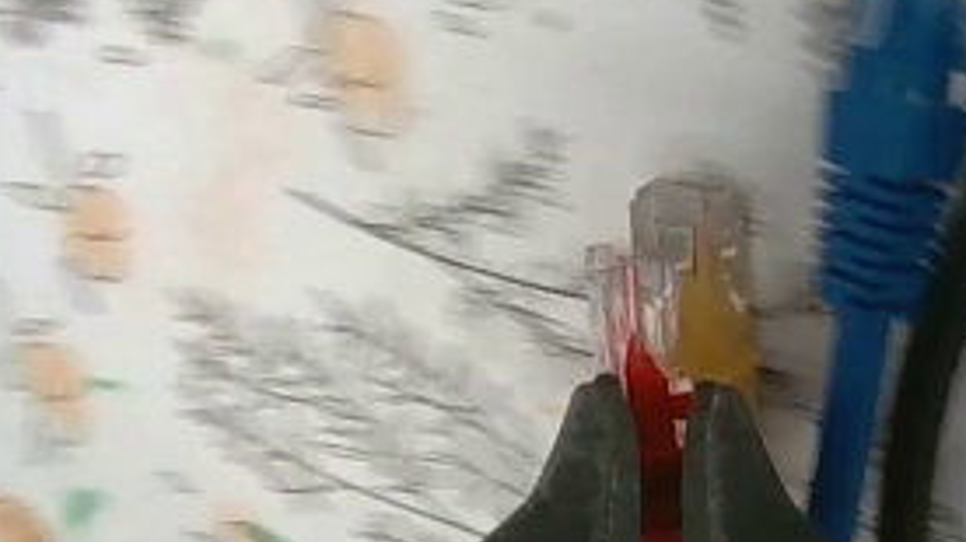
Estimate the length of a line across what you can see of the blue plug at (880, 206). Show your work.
True size ≈ 1.2 cm
Edge pixels: (828, 193), (940, 223)
Size in the image = √((940 − 828)² + (223 − 193)²) = 116 px
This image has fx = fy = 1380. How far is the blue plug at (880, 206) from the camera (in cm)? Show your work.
Depth = focal length × true size ÷ size in the image = 1380 × 1.2 ÷ 116 = 14.3 cm
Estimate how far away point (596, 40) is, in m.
0.160
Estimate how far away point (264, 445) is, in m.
0.213
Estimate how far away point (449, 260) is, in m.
0.183
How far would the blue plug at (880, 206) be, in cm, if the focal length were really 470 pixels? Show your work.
Depth = focal length × true size ÷ size in the image = 470 × 1.2 ÷ 116 = 4.9 cm
